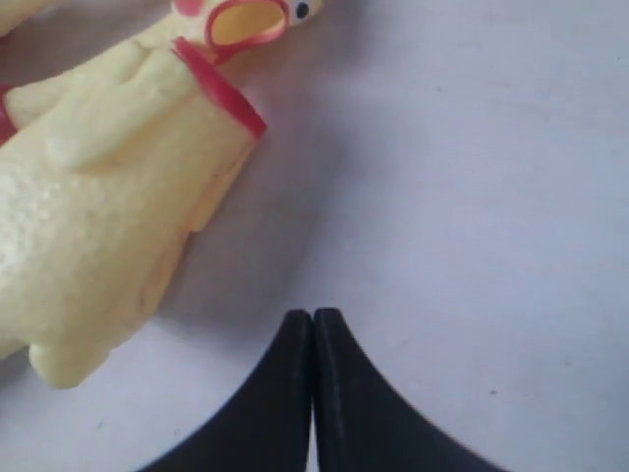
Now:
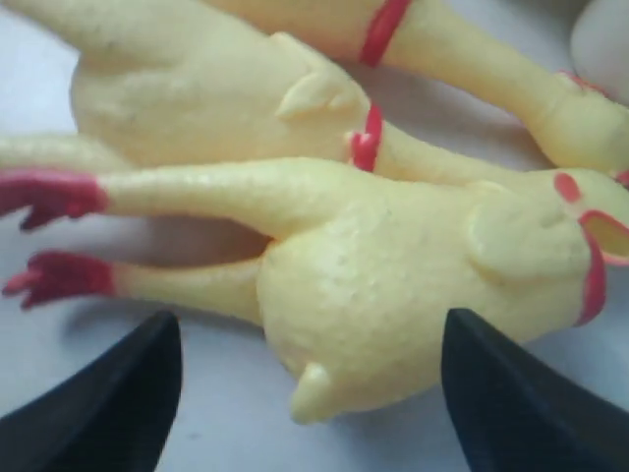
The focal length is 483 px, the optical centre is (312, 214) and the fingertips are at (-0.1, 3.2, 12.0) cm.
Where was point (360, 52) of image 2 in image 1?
out of view
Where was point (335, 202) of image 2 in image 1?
out of view
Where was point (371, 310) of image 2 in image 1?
[7, 281]
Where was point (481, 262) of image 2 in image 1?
[73, 165]
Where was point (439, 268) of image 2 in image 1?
[44, 200]
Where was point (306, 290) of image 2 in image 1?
out of view
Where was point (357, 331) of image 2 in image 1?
[15, 304]
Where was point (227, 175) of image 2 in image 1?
out of view
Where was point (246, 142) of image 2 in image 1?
out of view
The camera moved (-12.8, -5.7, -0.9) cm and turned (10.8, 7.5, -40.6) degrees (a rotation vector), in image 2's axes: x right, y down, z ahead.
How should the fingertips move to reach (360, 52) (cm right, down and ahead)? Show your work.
Match in image 1: out of view, so can't triangulate
Depth by eye ~ 23.5 cm
Right of the camera = (x - centre x) * depth / focal length = (360 - 312) * 23.5 / 483 = 2.3 cm
Down from the camera = (y - centre y) * depth / focal length = (52 - 214) * 23.5 / 483 = -7.9 cm
Offset = (right, down, depth) - fingertips = (2.3, -7.9, 23.5) - (-0.1, 3.2, 12.0) = (2.4, -11.1, 11.5) cm
Would closing now pinch that exact spot? no
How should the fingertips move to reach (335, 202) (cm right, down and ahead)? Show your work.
Match in image 1: out of view, so can't triangulate
Depth by eye ~ 16.1 cm
Right of the camera = (x - centre x) * depth / focal length = (335 - 312) * 16.1 / 483 = 0.8 cm
Down from the camera = (y - centre y) * depth / focal length = (202 - 214) * 16.1 / 483 = -0.4 cm
Offset = (right, down, depth) - fingertips = (0.8, -0.4, 16.1) - (-0.1, 3.2, 12.0) = (0.9, -3.6, 4.1) cm
Would closing now pinch that exact spot? no
